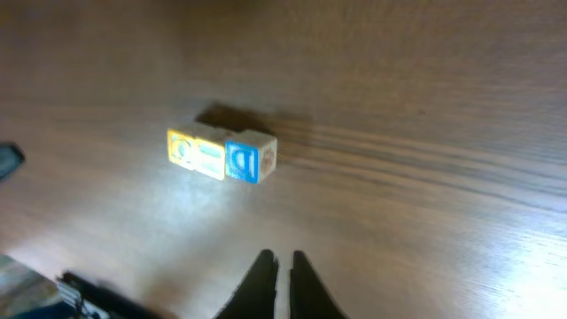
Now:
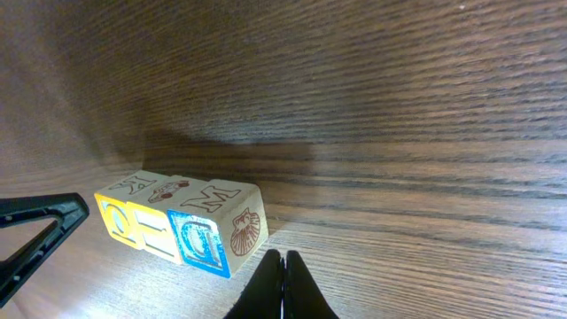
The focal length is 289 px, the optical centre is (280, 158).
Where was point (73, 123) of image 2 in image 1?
[143, 80]
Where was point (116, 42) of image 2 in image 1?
[204, 40]
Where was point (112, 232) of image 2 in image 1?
[172, 156]
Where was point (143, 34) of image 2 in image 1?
[226, 42]
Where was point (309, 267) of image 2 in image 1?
[296, 191]
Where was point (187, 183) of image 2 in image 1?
[232, 134]
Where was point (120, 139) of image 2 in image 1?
[182, 98]
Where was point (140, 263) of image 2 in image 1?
[166, 187]
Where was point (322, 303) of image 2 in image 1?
on the gripper
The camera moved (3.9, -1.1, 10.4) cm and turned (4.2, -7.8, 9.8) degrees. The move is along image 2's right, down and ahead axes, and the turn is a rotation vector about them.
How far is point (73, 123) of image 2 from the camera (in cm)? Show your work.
In image 1: (143, 80)
Lens distortion: small
Without the rotation = (143, 80) rotated by (-4.2, 7.8, -9.8) degrees = (181, 125)
Shift in x = 181 - 73 = 108 px
Pixels from centre = 181 - 280 = -99 px
Depth = (focal length × move right - pixels from centre × move ahead) / shift = (289 × 3.9 - (-99) × 10.4) / 108 = (1127.1 - (-1029.6)) / 108 = 2156.7 / 108 = 20.0 cm
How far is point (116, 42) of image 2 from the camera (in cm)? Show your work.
In image 1: (204, 40)
Lens distortion: small
Without the rotation = (204, 40) rotated by (-4.2, 7.8, -9.8) degrees = (230, 77)
Shift in x = 230 - 116 = 114 px
Pixels from centre = 230 - 280 = -50 px
Depth = (focal length × move right - pixels from centre × move ahead) / shift = (289 × 3.9 - (-50) × 10.4) / 114 = (1127.1 - (-520)) / 114 = 1647.1 / 114 = 14.4 cm
